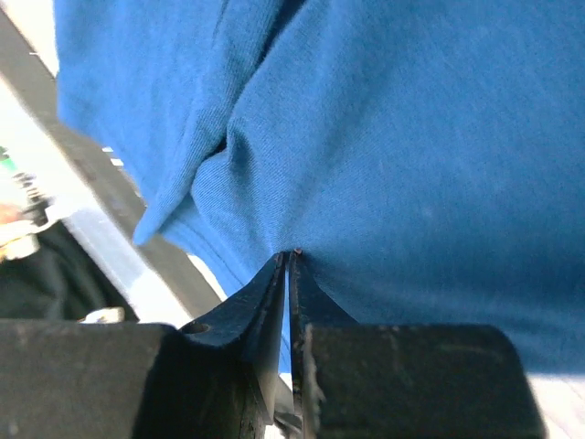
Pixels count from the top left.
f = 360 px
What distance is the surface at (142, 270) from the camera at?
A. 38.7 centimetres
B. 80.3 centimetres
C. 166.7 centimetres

A

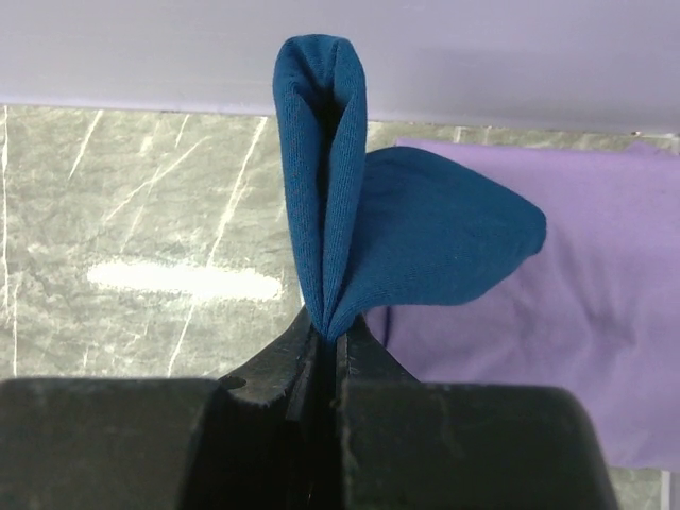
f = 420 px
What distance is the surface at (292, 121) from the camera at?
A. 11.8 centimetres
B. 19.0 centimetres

A

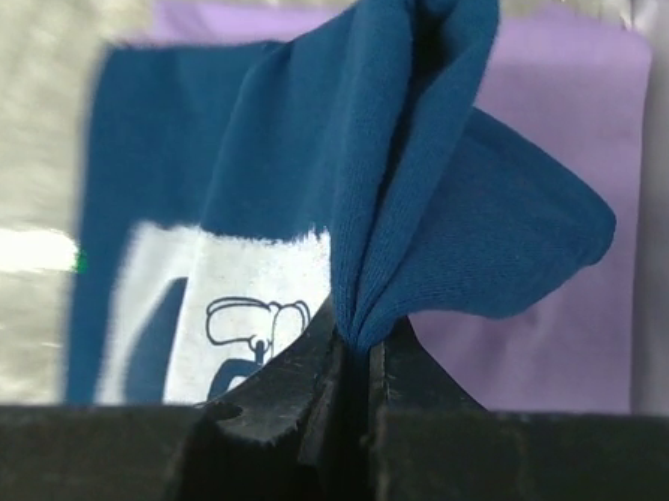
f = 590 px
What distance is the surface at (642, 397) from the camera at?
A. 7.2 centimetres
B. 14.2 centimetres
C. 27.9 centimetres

C

